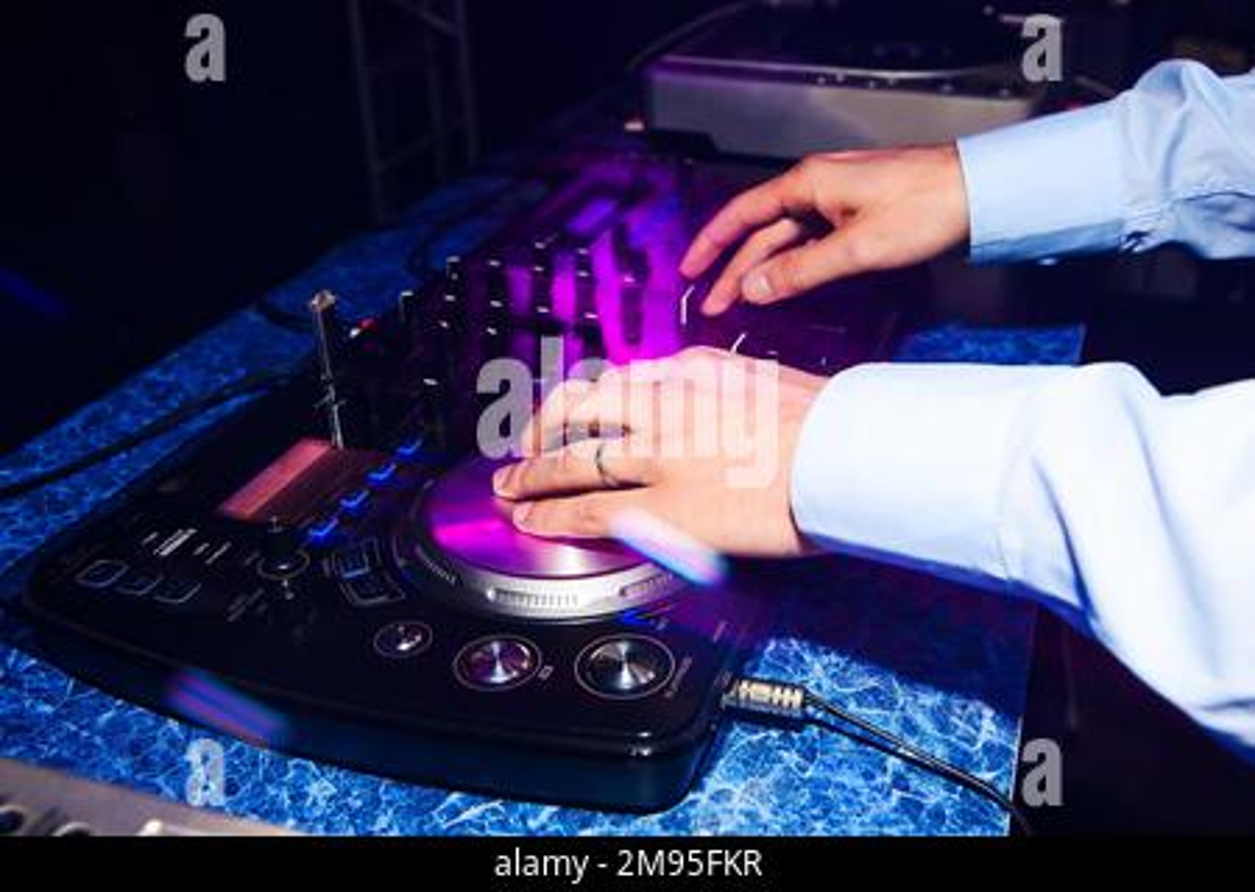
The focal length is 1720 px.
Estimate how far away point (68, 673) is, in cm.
97.0
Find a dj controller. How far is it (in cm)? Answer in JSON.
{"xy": [416, 542], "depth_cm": 96.9}
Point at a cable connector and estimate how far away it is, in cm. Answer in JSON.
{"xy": [765, 698], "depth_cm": 91.1}
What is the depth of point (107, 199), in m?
1.32
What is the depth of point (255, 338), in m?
1.38
